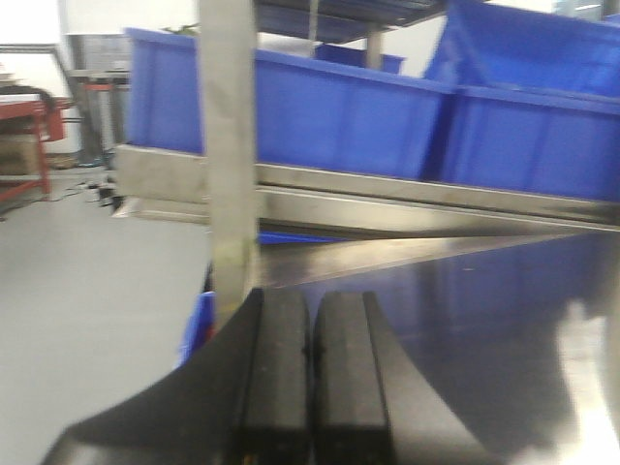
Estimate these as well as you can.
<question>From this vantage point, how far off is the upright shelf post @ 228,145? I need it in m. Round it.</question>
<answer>0.61</answer>
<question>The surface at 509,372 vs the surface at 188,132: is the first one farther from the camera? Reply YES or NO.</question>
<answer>NO</answer>
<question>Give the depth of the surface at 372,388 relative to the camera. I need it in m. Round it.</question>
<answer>0.08</answer>
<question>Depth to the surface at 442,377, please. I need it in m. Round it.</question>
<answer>0.35</answer>
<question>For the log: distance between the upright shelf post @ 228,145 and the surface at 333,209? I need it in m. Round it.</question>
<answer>0.17</answer>
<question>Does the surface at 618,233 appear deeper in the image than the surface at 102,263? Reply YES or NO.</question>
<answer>NO</answer>
